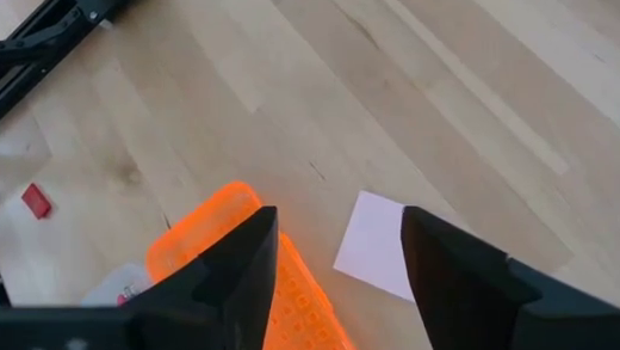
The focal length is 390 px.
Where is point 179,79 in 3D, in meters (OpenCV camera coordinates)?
(-0.152, -0.111, 0.447)

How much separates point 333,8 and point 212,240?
0.27 m

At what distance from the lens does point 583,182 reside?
1.023ft

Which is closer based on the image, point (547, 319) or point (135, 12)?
point (547, 319)

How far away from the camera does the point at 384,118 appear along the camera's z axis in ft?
1.21

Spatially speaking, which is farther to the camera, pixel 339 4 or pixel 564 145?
pixel 339 4

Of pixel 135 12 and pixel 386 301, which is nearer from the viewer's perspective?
pixel 386 301

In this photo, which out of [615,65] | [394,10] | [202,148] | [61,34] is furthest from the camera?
[61,34]

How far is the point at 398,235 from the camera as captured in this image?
34.5 cm

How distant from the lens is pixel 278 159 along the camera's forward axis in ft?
1.29

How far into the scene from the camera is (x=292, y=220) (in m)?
0.38

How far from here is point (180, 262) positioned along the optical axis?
0.40m

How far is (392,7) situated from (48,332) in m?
0.41

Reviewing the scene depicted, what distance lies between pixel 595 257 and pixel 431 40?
0.23 m

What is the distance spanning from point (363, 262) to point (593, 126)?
0.22 meters

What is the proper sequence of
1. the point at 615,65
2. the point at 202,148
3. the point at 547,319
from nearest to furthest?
the point at 547,319
the point at 615,65
the point at 202,148

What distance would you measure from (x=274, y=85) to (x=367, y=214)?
0.547ft

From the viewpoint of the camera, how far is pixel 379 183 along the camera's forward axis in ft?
1.18

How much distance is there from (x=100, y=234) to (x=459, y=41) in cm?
43.6

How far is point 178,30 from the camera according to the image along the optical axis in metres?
0.46

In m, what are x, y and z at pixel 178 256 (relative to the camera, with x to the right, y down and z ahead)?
(-0.136, 0.083, 0.404)

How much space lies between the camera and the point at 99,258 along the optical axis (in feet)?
1.45

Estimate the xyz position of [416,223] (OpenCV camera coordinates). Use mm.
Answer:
(26, 12, 96)
